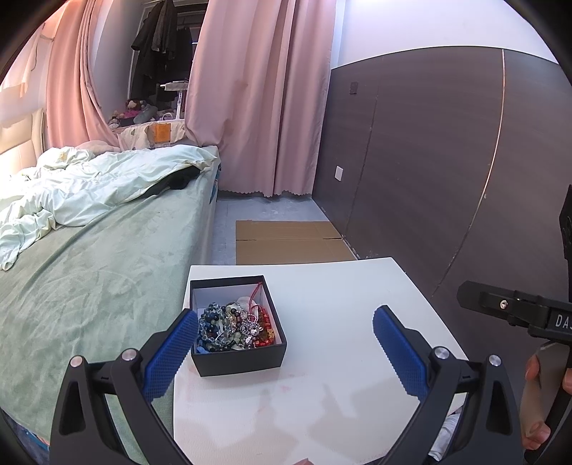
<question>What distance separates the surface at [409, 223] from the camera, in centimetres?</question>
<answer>84.8 cm</answer>
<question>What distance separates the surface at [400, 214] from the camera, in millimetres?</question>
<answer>904 mm</answer>
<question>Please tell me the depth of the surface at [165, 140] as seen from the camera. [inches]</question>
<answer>47.0 in</answer>
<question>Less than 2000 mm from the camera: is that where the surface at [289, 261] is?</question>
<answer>yes</answer>
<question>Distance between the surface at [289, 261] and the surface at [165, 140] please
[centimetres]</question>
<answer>114.4 cm</answer>
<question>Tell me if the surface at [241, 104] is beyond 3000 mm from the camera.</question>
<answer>no</answer>
